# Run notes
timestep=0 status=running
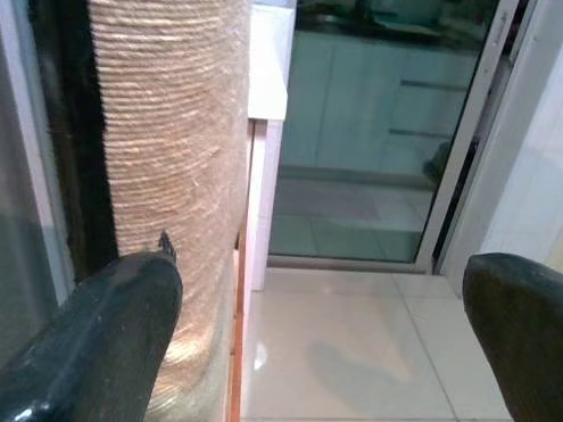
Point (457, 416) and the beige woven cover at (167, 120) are 44.3 inches apart.
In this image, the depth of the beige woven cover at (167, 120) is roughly 4.1 inches.
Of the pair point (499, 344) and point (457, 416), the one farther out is point (457, 416).
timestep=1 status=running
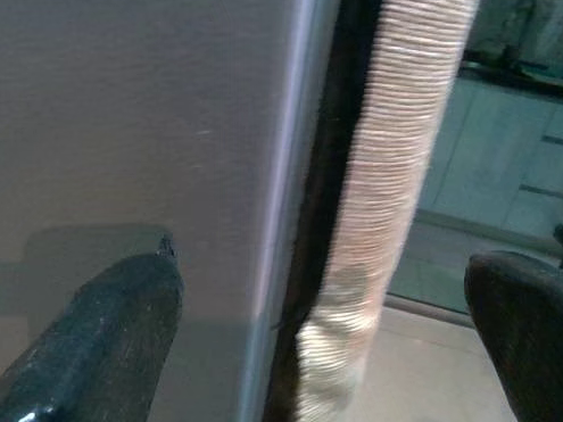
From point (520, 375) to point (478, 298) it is 0.7 inches.
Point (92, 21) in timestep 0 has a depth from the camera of 3.5 inches.
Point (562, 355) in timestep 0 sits 2.7 inches from the camera.
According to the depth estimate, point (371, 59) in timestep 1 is 4.2 inches from the camera.
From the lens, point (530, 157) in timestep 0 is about 45.6 inches away.
